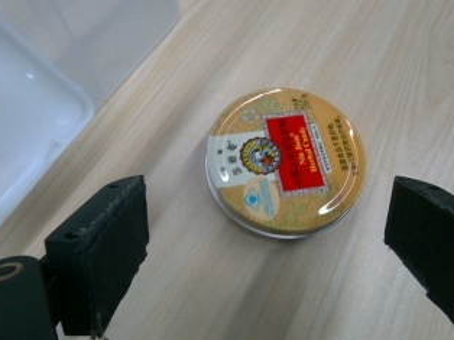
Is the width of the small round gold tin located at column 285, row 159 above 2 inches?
Yes
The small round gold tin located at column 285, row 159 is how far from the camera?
I'd say 0.136 metres.
